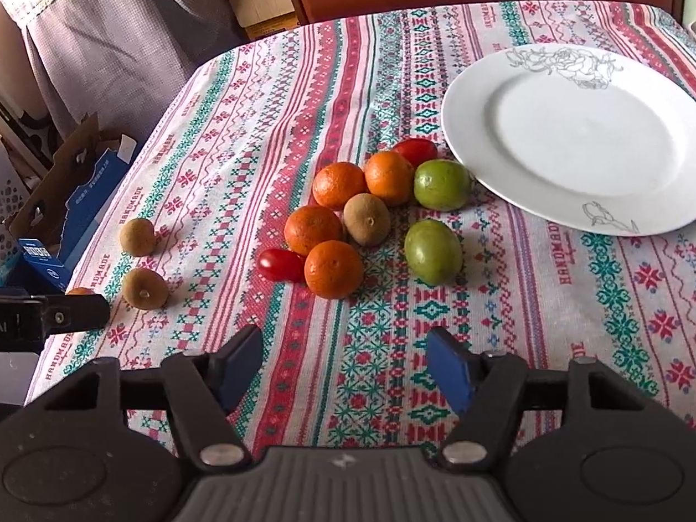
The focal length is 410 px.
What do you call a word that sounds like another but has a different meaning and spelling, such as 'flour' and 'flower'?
A homophone
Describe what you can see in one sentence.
Orange, green, red and brown fruits lie on a patterned tablecloth near a white plate, with a dark gripper in the foreground.
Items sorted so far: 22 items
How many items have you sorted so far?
I have sorted 22 items so far.
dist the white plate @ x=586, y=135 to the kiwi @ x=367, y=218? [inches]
6.3
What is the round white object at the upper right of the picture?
A plate
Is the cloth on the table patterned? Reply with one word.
Yes
